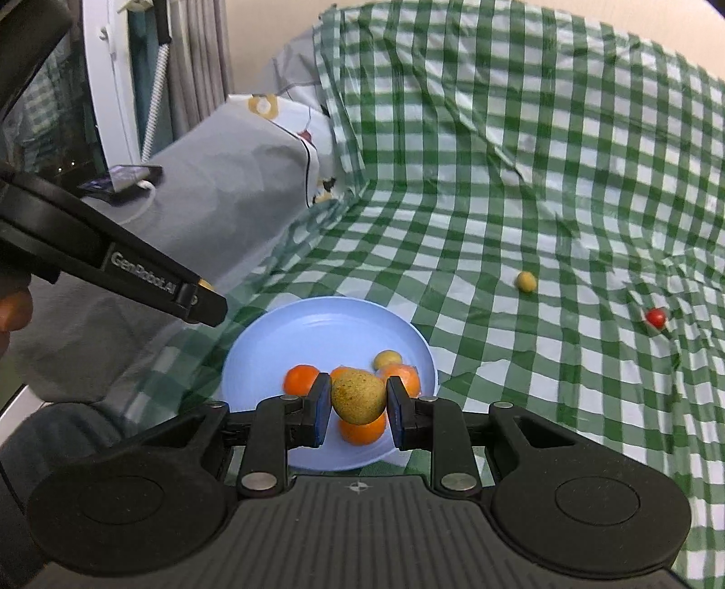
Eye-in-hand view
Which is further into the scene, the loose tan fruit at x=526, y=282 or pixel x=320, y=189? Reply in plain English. Pixel x=320, y=189 is deeper.
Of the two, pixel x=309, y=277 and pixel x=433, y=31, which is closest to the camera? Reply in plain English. The nearer one is pixel x=309, y=277.
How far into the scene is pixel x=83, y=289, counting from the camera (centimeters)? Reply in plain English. 24.8 cm.
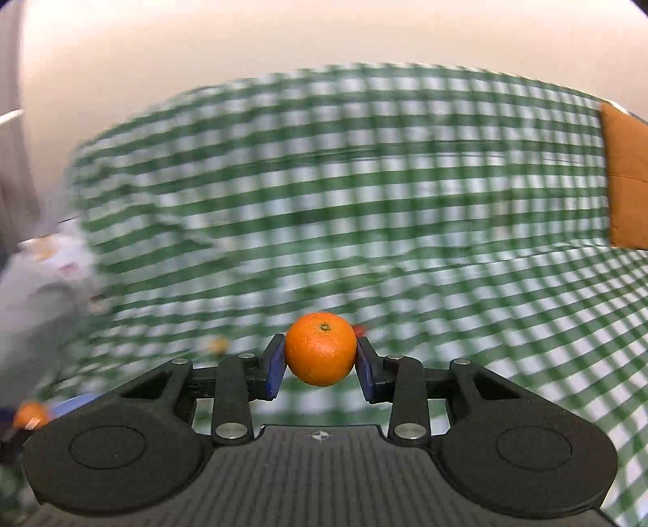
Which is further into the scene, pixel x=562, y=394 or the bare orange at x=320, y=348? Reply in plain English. Pixel x=562, y=394 is deeper.
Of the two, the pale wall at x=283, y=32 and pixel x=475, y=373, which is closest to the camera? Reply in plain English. The nearer one is pixel x=475, y=373.
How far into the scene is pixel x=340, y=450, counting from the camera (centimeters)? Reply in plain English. 5.2 cm.
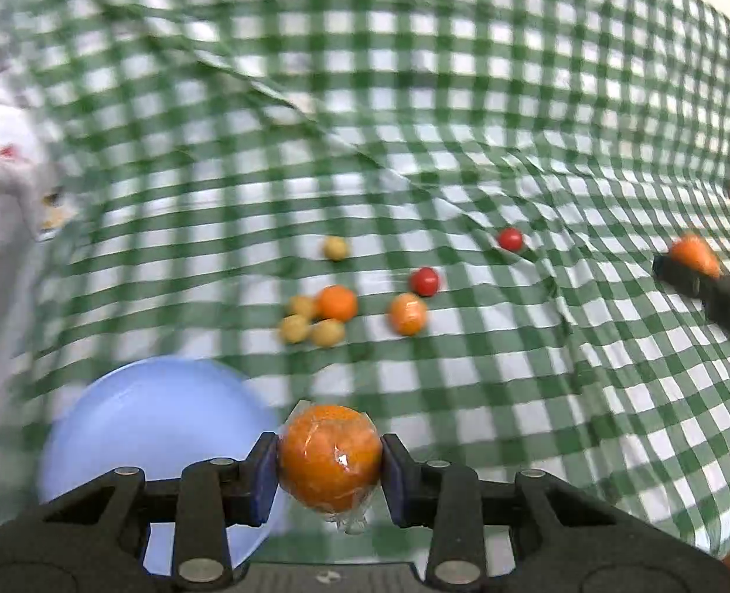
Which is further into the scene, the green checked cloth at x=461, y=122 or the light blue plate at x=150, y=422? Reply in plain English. The green checked cloth is deeper.
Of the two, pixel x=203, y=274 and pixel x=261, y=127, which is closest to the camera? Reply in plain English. The nearer one is pixel x=203, y=274.
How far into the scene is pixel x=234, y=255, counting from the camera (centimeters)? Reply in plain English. 46.4 cm.
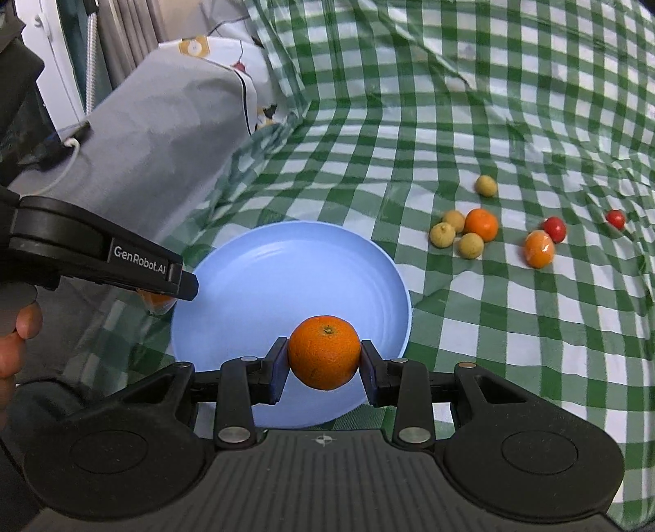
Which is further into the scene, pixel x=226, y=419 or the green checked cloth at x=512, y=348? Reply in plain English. The green checked cloth at x=512, y=348 is deeper.
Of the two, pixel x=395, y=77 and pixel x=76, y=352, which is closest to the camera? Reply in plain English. The nearer one is pixel x=76, y=352.
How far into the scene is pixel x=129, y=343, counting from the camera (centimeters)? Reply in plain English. 22.5 cm.
